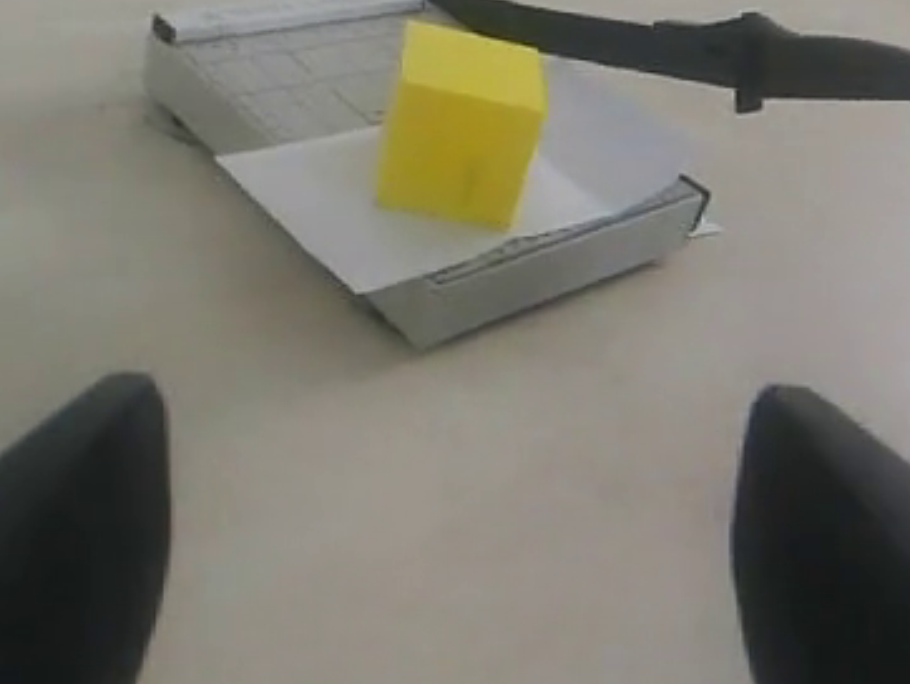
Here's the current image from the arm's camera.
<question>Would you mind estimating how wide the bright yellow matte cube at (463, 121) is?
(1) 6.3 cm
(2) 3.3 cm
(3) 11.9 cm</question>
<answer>1</answer>
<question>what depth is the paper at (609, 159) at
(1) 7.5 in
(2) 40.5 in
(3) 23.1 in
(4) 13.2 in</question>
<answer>3</answer>
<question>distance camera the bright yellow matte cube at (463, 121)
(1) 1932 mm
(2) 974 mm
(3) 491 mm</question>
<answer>3</answer>
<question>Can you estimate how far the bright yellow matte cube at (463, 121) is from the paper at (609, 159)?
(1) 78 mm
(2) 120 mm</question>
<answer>2</answer>
